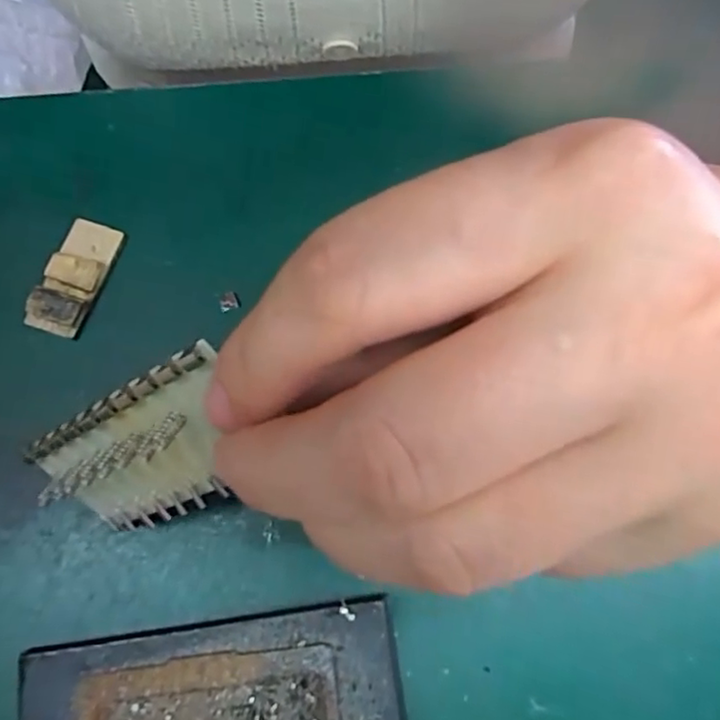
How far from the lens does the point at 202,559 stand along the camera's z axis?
0.181 metres

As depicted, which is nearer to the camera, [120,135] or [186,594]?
[186,594]

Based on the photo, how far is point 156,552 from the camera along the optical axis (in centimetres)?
18.2

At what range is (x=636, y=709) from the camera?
16.8 cm

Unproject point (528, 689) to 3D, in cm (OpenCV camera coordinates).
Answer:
(4.7, 9.3, 17.0)

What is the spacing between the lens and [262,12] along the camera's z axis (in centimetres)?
23.6

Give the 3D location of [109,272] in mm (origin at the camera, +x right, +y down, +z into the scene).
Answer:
(-84, -29, 203)

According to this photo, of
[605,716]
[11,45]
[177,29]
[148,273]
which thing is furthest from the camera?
[11,45]

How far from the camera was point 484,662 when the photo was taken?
0.563 feet

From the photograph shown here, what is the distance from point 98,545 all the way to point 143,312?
75mm

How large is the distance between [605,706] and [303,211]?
0.579ft

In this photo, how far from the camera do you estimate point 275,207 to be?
20.9 centimetres

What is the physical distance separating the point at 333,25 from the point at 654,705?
0.851 ft

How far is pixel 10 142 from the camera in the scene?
22.0 centimetres

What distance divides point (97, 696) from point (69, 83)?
0.579m

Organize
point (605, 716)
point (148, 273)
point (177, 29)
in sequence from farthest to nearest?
point (177, 29)
point (148, 273)
point (605, 716)

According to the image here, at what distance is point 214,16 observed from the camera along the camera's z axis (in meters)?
0.238

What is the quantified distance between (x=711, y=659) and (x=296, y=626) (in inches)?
4.69

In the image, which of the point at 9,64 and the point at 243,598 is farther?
the point at 9,64

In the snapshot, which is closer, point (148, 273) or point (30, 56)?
point (148, 273)

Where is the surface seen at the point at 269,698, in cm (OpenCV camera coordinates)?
(-2.5, 9.4, 16.8)

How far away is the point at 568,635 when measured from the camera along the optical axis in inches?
6.81

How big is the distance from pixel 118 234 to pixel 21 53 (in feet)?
1.523
